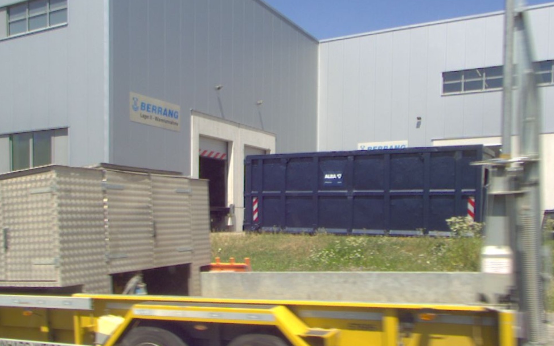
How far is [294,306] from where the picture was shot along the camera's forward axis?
19.7 ft

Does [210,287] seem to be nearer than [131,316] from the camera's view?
No

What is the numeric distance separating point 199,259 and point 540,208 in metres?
4.20

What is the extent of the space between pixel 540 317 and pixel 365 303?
271cm

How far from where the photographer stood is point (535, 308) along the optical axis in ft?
10.9

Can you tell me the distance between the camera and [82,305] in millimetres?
4554

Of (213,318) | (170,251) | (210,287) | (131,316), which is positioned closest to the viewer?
(213,318)

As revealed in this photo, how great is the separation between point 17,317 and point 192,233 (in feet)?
7.29

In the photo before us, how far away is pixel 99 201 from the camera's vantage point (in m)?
5.23

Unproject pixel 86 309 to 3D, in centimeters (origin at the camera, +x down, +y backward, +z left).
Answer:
(111, -457, 162)

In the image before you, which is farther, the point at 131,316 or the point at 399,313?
the point at 399,313

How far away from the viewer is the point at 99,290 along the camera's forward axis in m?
5.05

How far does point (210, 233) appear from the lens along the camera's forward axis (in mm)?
6955

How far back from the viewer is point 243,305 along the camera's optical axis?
624 cm

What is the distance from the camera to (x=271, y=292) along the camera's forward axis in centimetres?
633

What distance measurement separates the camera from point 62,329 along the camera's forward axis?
494 cm

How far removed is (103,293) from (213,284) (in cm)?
186

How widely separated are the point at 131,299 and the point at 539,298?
3889mm

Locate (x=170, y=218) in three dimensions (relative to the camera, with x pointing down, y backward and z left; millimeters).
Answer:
(498, -6229, 1205)

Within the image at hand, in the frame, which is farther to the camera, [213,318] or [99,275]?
[99,275]

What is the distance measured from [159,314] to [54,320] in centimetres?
139

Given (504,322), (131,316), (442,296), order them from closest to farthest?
(504,322) → (131,316) → (442,296)

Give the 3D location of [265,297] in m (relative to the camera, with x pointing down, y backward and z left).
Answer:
(1.40, -6.38, 0.15)
